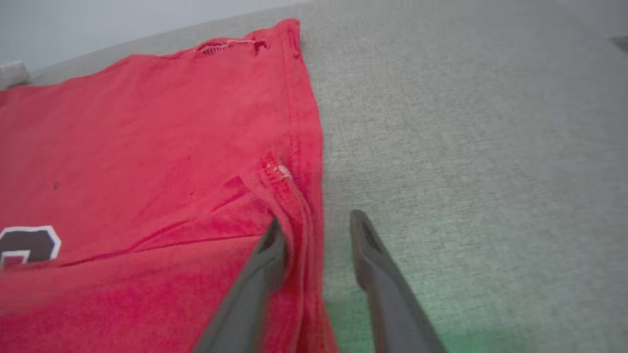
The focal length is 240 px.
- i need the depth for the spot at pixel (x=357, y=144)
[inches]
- 5.7 in.
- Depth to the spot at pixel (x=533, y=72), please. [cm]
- 16.0 cm.
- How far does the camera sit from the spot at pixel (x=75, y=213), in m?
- 0.146 m.
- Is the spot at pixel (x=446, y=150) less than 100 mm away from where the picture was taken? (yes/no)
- No.
